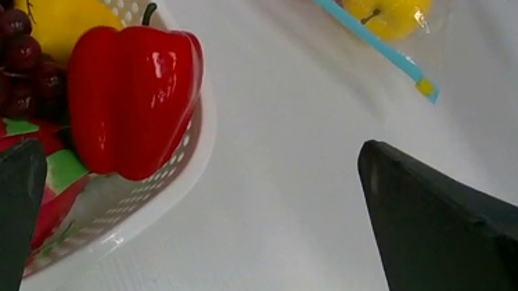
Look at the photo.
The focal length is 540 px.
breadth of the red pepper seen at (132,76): 74 millimeters.
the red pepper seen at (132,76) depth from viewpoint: 291 millimeters.
